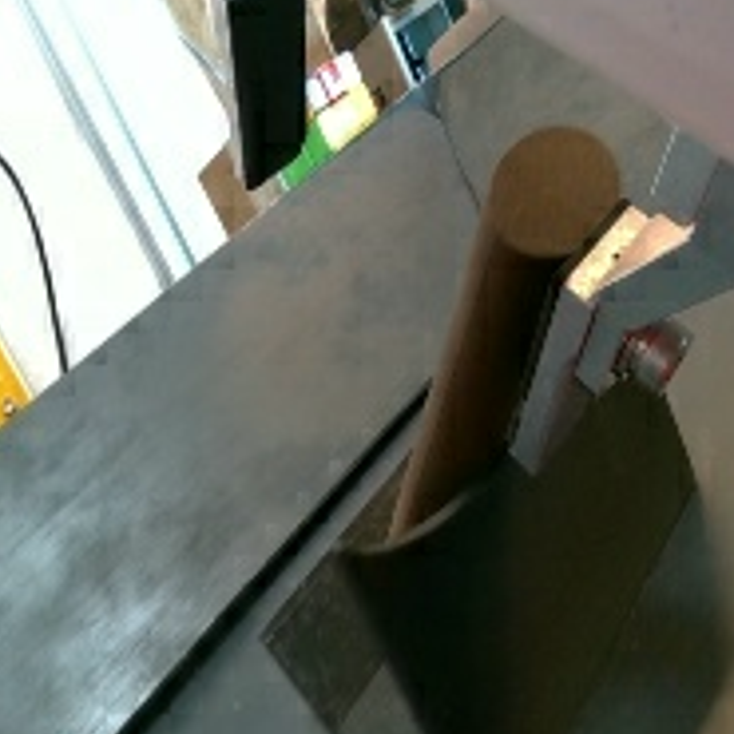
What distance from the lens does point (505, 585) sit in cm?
16.1

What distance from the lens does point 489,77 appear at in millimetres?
558

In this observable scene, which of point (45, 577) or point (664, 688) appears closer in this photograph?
point (664, 688)

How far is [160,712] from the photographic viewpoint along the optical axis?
327 millimetres

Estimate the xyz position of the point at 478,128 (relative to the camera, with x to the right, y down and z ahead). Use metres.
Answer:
(0.098, -0.158, 0.561)

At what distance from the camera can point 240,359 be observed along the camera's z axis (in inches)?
17.66

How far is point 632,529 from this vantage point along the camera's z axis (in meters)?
0.191

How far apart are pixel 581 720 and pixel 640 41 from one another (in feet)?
0.472

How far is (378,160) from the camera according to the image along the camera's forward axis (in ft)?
1.893

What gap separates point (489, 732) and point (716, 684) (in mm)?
57

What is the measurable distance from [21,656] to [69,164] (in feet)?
1.105

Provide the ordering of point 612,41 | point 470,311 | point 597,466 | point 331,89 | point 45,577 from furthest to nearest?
1. point 331,89
2. point 45,577
3. point 597,466
4. point 470,311
5. point 612,41

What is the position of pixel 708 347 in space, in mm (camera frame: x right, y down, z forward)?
(147, -6, 270)

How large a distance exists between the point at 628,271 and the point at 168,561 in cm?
31.7

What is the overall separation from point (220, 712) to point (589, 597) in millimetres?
190

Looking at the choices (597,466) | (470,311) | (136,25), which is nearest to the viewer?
(470,311)

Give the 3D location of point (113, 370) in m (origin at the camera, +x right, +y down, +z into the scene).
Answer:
(-0.183, 0.002, 0.443)

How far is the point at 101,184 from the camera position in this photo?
1.808 feet

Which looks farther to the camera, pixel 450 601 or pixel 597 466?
pixel 597 466

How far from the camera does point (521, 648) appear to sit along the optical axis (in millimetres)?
163

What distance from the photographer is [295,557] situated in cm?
37.3

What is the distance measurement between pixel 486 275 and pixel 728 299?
21.7 cm
